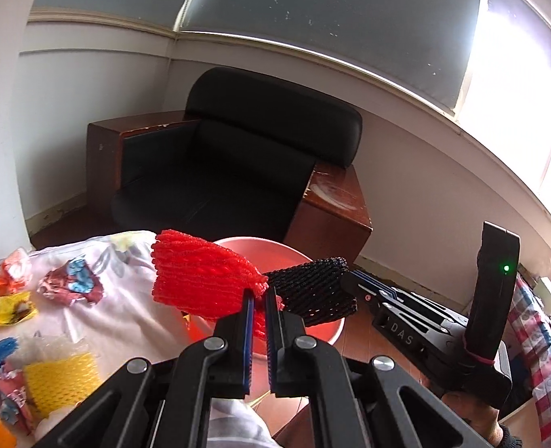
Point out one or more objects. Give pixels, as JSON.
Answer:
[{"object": "red foam net", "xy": [197, 282]}]

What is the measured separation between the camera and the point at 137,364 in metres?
0.060

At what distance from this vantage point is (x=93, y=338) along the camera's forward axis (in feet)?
0.671

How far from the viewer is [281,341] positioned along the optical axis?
0.081 m

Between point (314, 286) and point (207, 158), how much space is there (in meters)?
0.921

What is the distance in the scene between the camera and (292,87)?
3.279 ft

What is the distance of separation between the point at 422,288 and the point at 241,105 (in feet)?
4.811

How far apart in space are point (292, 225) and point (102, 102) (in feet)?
3.681

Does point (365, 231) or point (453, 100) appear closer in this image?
point (365, 231)

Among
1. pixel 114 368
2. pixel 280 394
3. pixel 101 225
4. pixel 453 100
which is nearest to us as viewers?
pixel 280 394

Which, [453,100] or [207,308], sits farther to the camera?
[453,100]

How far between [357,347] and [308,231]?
0.660 m

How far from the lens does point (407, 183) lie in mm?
1130

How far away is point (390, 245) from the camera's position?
1317 mm

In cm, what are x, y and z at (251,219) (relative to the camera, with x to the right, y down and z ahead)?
(-7.7, -1.4, 78.1)

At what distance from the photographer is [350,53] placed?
0.949m

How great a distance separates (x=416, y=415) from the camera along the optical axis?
0.148 feet

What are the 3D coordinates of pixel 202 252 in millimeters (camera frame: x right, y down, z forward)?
(-42, 17, 140)
